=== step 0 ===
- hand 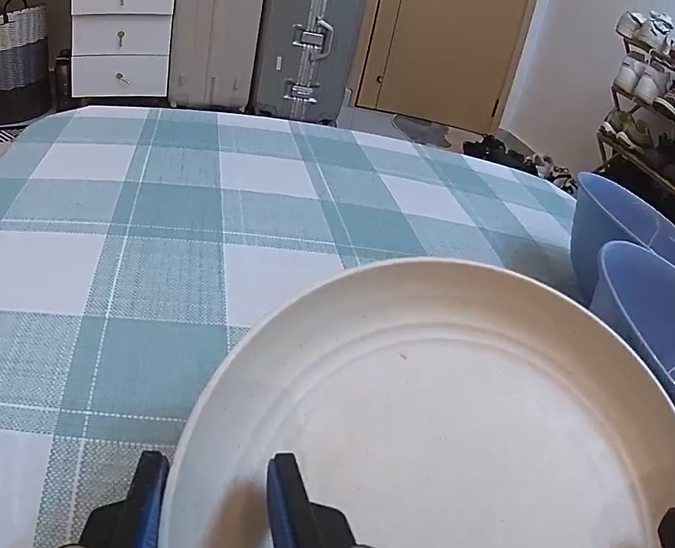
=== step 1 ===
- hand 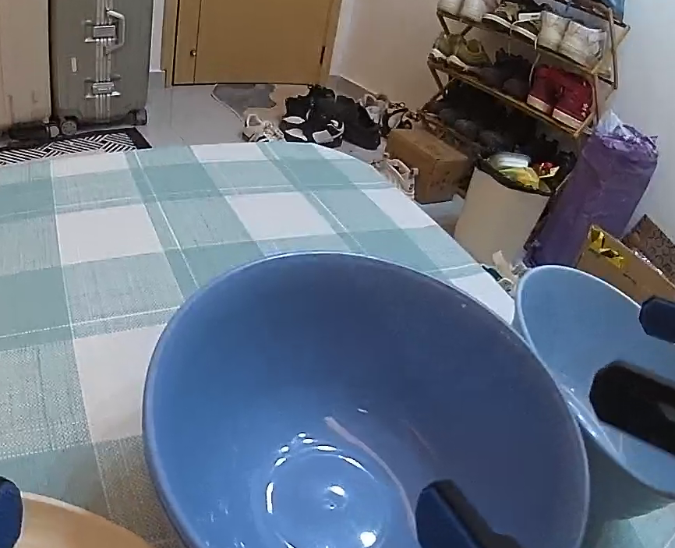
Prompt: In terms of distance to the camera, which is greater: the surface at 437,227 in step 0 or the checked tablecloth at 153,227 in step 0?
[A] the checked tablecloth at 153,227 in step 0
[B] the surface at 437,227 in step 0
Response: [B] the surface at 437,227 in step 0

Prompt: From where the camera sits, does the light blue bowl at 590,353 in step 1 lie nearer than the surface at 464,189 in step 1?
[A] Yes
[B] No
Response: [A] Yes

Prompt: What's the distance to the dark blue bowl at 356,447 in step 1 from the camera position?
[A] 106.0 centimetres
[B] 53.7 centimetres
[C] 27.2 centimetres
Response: [C] 27.2 centimetres

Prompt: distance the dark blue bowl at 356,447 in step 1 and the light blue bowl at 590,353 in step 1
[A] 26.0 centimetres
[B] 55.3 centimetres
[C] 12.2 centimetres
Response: [A] 26.0 centimetres

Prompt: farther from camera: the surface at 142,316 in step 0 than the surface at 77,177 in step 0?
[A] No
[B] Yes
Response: [A] No

